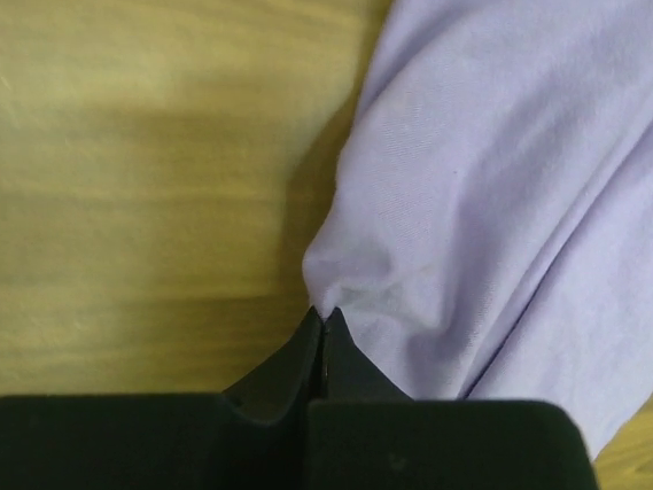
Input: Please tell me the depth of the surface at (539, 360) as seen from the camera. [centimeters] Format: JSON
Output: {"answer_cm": 17.7}
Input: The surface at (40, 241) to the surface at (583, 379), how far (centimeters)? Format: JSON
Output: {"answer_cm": 21.1}
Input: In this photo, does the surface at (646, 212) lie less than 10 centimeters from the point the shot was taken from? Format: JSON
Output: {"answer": false}
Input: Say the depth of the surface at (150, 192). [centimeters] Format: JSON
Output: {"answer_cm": 13.4}
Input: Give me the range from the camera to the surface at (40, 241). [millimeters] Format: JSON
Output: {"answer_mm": 129}
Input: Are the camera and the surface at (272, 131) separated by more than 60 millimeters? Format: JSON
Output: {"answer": true}
